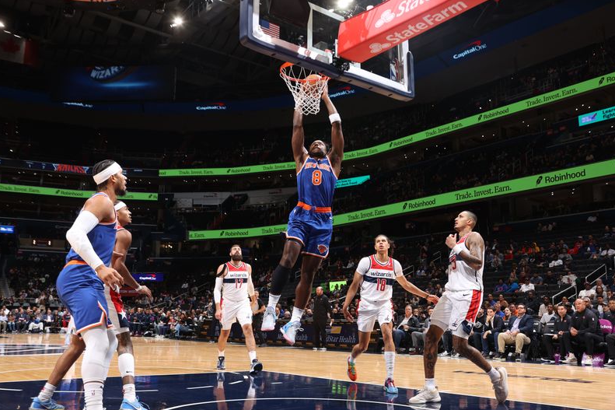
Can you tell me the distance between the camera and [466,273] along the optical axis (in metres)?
7.12

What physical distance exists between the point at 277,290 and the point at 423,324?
40.4 feet

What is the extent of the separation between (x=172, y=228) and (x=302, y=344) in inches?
957

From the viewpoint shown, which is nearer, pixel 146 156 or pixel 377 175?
pixel 377 175

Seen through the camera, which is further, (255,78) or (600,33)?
(255,78)

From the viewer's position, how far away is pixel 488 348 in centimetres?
1538

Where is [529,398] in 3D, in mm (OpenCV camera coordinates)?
(2828, 2471, 6964)

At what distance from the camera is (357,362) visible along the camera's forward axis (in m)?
12.9

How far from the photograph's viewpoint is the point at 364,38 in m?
7.27

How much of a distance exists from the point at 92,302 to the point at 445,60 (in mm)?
30850

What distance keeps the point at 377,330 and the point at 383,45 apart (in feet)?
39.5

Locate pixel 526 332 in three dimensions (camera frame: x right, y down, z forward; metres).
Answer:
(5.68, 3.31, 14.15)

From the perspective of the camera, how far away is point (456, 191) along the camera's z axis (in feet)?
95.9

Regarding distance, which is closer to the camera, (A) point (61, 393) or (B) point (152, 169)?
(A) point (61, 393)

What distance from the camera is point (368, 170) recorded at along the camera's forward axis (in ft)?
134

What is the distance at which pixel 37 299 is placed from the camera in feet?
111

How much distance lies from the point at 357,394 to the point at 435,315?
1.47 metres

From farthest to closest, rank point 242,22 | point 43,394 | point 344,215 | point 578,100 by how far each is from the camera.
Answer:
point 344,215 > point 578,100 > point 242,22 > point 43,394

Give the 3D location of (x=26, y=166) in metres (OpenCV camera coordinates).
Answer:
(-21.03, -2.85, 40.80)

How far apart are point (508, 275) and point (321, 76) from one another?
1816 cm

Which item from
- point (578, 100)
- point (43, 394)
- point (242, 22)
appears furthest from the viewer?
point (578, 100)

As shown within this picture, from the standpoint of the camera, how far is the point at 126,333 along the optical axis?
235 inches

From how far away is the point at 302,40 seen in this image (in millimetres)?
7159
